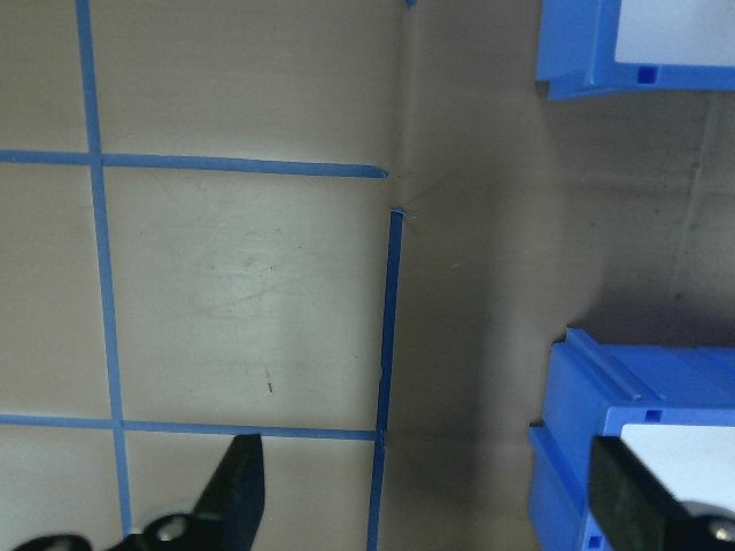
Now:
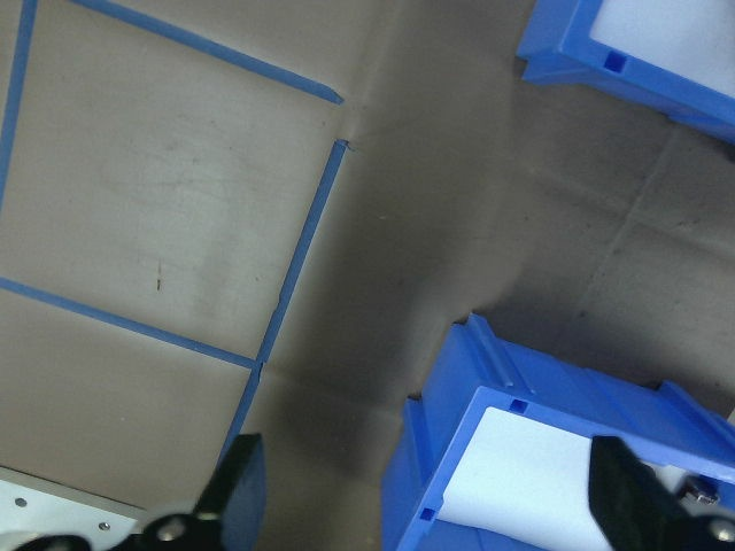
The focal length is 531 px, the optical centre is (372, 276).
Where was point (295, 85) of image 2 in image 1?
[342, 174]
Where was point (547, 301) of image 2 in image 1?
[638, 295]
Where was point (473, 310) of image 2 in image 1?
[568, 325]
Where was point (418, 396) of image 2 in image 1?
[540, 421]
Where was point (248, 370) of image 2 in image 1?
[372, 442]
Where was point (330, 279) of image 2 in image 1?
[423, 336]
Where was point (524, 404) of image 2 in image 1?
[658, 412]
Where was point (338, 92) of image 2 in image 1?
[381, 167]
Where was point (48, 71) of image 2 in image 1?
[127, 232]
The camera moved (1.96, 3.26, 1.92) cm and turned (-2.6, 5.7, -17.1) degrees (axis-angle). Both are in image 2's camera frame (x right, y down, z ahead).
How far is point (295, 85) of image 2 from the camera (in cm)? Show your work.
Same point in image 1: (342, 174)
Lens distortion: small
With the camera's turn undone = (342, 174) rotated by (2.6, -5.7, 17.1) degrees = (324, 136)
Parallax in y = 136 - 85 = 51 px
Pixels from centre = 136 - 276 = -140 px
Depth = (focal length * move down - pixels from centre * move ahead) / parallax = (531 * 3.26 - (-140) * 1.92) / 51 = (1731.06 - (-268.8)) / 51 = 1999.86 / 51 = 39.2 cm
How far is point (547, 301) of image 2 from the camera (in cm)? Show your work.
Same point in image 1: (638, 295)
Lens distortion: small
With the camera's turn undone = (638, 295) rotated by (2.6, -5.7, 17.1) degrees = (562, 337)
Parallax in y = 337 - 301 = 36 px
Pixels from centre = 337 - 276 = 61 px
Depth = (focal length * move down - pixels from centre * move ahead) / parallax = (531 * 3.26 - 61 * 1.92) / 36 = (1731.06 - 117.12) / 36 = 1613.94 / 36 = 44.8 cm
